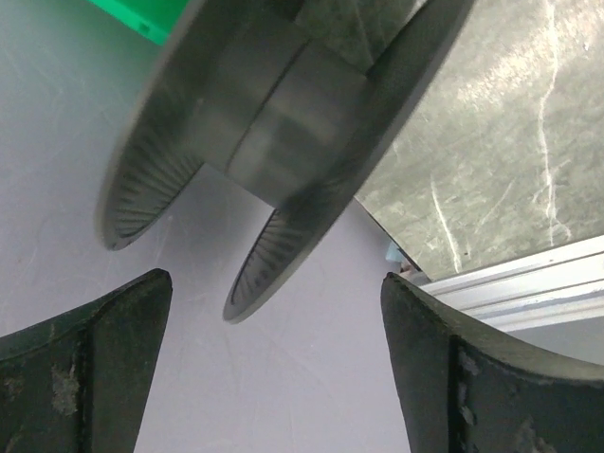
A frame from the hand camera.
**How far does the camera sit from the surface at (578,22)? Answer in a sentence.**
From the look of it, the surface at (578,22) is 22.6 centimeters from the camera.

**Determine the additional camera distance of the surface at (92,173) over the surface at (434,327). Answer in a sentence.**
With the surface at (434,327) set to zero depth, the surface at (92,173) sits at 14.5 centimeters.

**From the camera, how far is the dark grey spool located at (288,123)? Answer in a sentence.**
Seen from the camera, the dark grey spool located at (288,123) lies at a depth of 18.0 centimeters.

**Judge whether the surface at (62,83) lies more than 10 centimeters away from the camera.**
Yes.

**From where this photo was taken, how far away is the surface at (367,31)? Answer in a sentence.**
From the look of it, the surface at (367,31) is 26.4 centimeters from the camera.

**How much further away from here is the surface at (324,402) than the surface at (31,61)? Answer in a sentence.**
The distance from the camera to the surface at (324,402) exceeds that to the surface at (31,61) by 6.7 centimeters.

